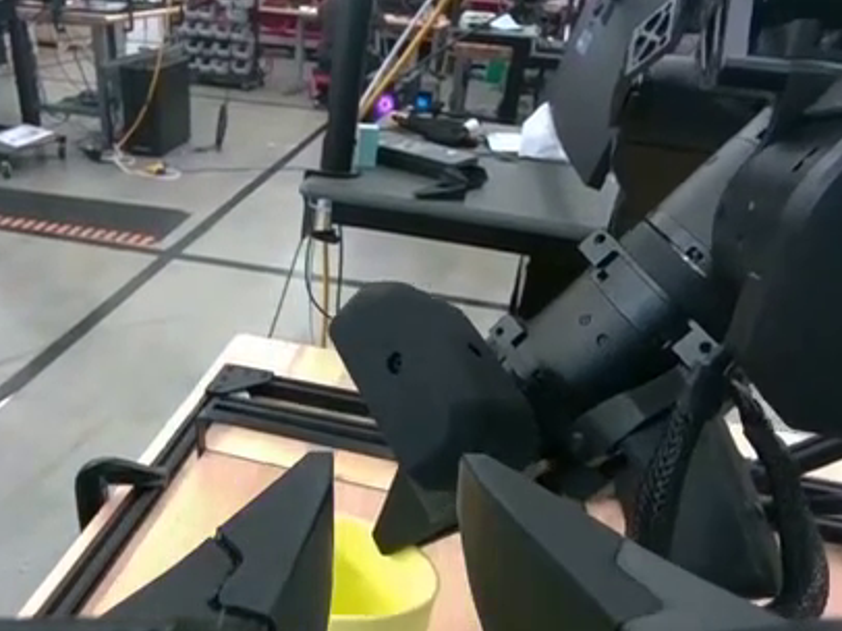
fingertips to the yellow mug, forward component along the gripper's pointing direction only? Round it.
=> 12 cm
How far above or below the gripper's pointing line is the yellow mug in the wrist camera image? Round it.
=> down 12 cm
